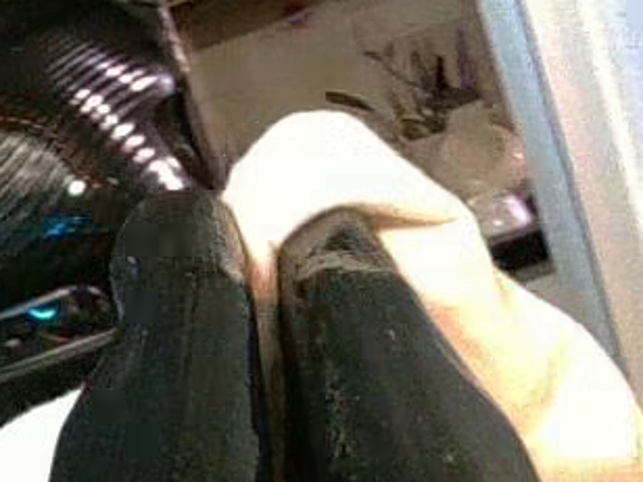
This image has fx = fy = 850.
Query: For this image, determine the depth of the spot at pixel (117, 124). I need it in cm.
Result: It's 78.0 centimetres away.
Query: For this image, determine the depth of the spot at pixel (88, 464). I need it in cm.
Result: It's 6.2 centimetres away.
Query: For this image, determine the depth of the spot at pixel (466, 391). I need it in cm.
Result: It's 6.8 centimetres away.
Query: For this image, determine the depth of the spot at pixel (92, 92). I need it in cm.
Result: It's 78.1 centimetres away.
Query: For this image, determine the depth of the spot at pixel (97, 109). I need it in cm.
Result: It's 77.9 centimetres away.
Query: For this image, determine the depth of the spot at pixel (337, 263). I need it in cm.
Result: It's 8.1 centimetres away.
